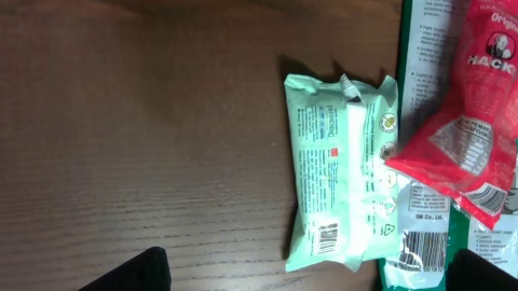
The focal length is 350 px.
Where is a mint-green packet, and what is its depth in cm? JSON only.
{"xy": [342, 112], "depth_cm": 22.1}
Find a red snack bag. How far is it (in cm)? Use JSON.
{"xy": [517, 61], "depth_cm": 21.1}
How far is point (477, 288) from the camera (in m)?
0.079
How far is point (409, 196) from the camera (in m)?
0.256
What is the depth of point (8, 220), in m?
0.199
